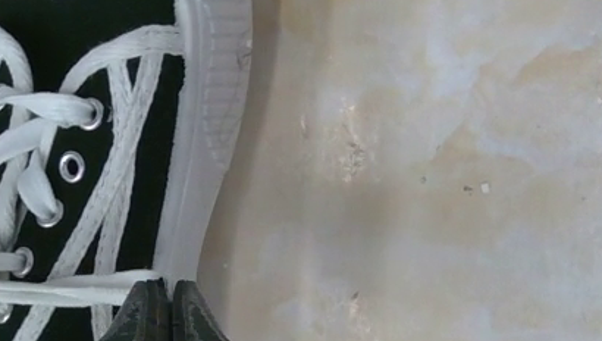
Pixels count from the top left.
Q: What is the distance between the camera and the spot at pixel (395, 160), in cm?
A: 20.6 cm.
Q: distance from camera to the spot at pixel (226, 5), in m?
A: 0.175 m.
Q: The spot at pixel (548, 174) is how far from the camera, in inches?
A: 7.7 in.
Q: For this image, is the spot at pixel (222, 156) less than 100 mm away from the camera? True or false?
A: False.
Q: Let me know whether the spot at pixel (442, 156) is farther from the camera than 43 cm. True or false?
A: False.
